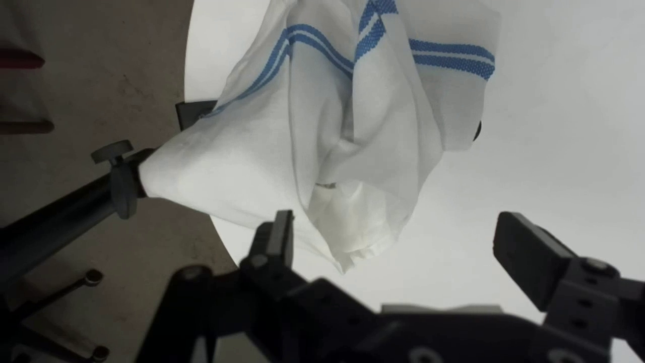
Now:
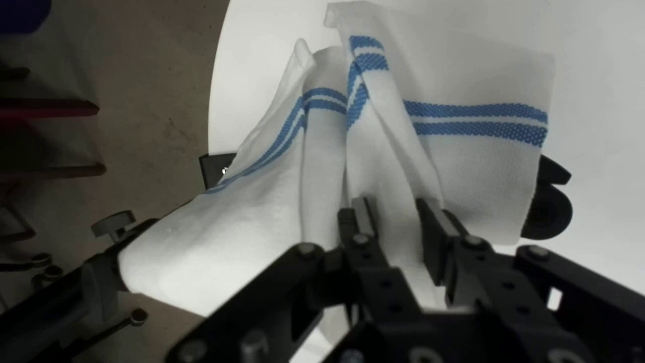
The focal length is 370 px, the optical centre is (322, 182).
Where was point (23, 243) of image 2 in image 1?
out of view
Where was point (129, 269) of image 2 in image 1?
[149, 176]
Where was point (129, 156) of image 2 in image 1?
[79, 113]
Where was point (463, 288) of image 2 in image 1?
on the gripper
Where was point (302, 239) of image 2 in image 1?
[292, 144]
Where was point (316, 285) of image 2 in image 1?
on the gripper
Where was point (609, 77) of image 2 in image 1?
[528, 46]
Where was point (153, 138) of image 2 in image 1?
[107, 95]
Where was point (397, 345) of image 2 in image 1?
on the gripper
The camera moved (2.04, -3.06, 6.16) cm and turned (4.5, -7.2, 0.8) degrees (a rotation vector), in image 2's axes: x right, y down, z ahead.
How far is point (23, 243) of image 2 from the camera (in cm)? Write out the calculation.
Same point in image 1: out of view, so can't triangulate
Depth by eye ≈ 164.5 cm
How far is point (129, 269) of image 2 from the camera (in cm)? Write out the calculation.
Same point in image 1: (149, 176)
Lens distortion: small
Corrected for the turn = (149, 176) rotated by (-4.5, 7.2, -0.8) degrees = (203, 207)
Shift in x = 203 − 129 = 74 px
Pixels from centre = 203 − 322 = -119 px
Depth = (focal length × move right − pixels from centre × move ahead) / shift = (370 × 2.04 − (-119) × 6.16) / 74 = (754.8 − (-733.04)) / 74 = 1487.84 / 74 = 20.1 cm
